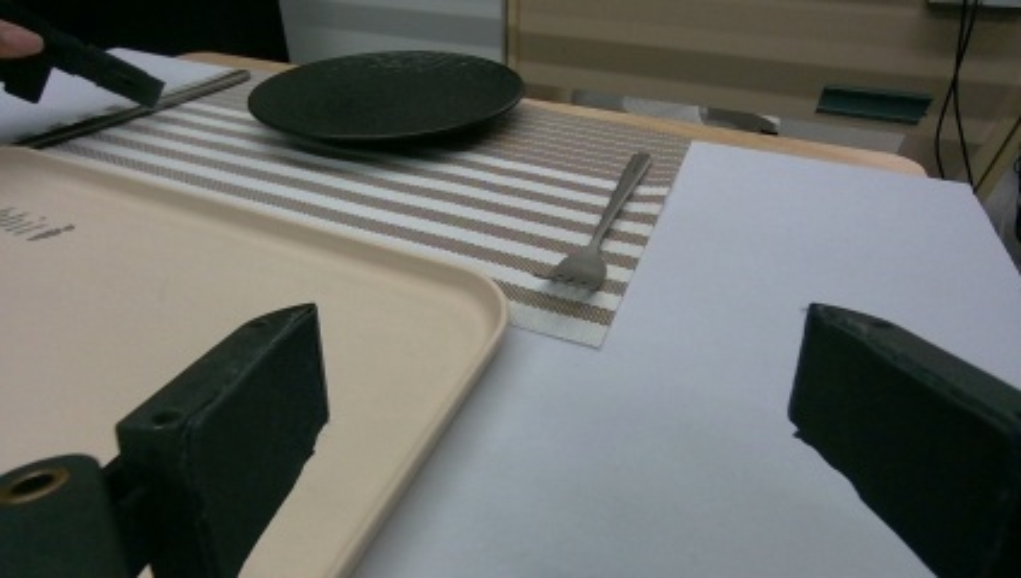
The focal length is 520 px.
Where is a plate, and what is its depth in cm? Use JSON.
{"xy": [376, 97], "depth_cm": 42.4}
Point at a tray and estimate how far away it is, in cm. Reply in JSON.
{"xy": [155, 266], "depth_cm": 25.0}
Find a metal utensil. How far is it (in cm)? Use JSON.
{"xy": [579, 270], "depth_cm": 25.1}
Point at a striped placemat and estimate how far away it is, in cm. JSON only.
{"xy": [487, 198], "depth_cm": 30.9}
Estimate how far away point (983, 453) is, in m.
0.063
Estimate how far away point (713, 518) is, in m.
0.155
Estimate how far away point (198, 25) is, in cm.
114.5
